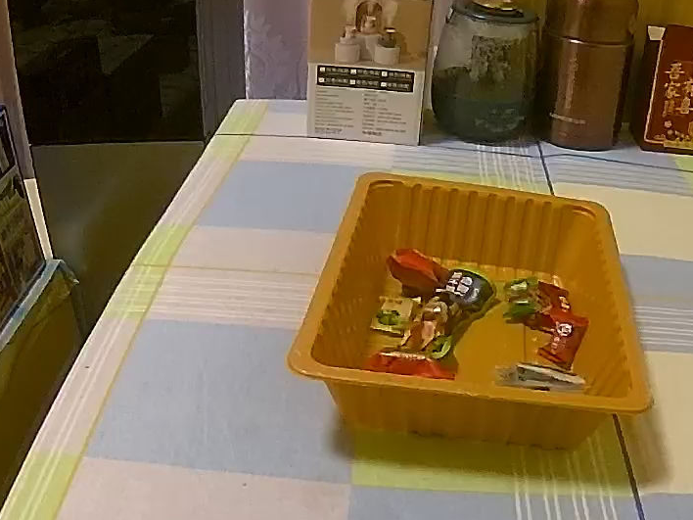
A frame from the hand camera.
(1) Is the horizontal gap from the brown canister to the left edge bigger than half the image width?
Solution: yes
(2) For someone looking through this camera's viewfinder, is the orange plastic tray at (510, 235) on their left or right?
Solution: right
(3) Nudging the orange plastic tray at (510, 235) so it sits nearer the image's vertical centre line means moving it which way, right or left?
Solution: left
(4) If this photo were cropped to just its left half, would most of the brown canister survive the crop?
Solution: no
